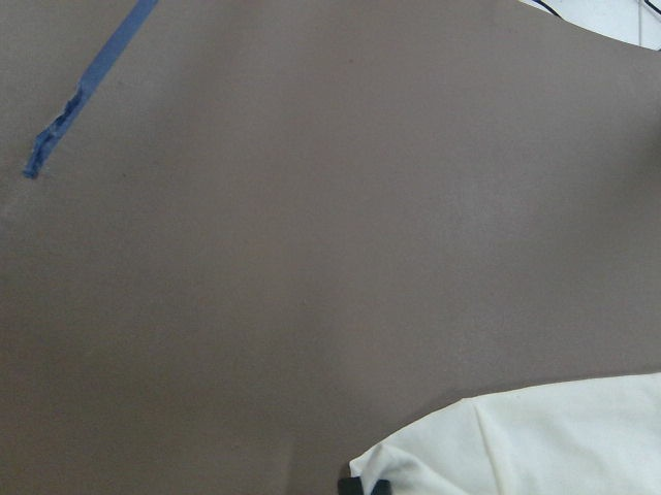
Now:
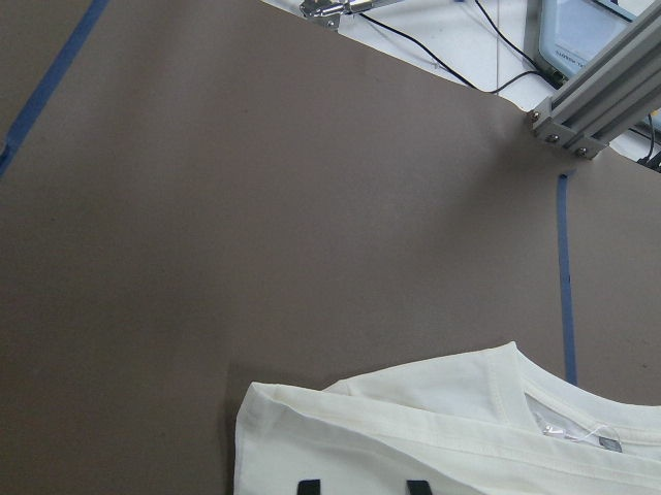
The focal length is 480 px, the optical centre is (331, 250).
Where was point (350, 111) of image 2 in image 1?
[476, 66]
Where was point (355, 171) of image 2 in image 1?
[482, 138]
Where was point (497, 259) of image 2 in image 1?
out of view
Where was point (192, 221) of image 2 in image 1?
[280, 189]
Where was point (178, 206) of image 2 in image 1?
[264, 171]
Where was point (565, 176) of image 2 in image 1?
out of view
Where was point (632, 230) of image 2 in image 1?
out of view
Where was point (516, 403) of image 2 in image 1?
out of view
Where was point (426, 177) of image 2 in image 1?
[572, 150]
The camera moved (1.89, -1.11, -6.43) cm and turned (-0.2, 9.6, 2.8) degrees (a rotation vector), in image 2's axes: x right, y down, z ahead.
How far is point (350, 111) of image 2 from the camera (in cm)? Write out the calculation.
In image 1: (476, 66)
Lens distortion: small
Corrected for the turn = (476, 66) rotated by (0.2, -9.6, -2.8) degrees = (383, 66)
Parallax in y = 66 − 111 = -45 px
Pixels from centre = 66 − 250 = -184 px
Depth = (focal length × move down − pixels from centre × move ahead) ÷ parallax = (480 × (-1.11) − (-184) × (-6.43)) ÷ (-45) = (-532.8 − 1183.12) ÷ (-45) = -1715.92 ÷ (-45) = 38.1 cm
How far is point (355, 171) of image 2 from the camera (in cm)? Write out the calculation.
In image 1: (482, 138)
Lens distortion: small
Corrected for the turn = (482, 138) rotated by (0.2, -9.6, -2.8) degrees = (392, 135)
Parallax in x = 392 − 355 = 37 px
Pixels from centre = 392 − 331 = 61 px
Depth = (focal length × move right − pixels from centre × move ahead) ÷ parallax = (480 × 1.89 − 61 × (-6.43)) ÷ 37 = (907.2 − (-392.23)) ÷ 37 = 1299.43 ÷ 37 = 35.1 cm
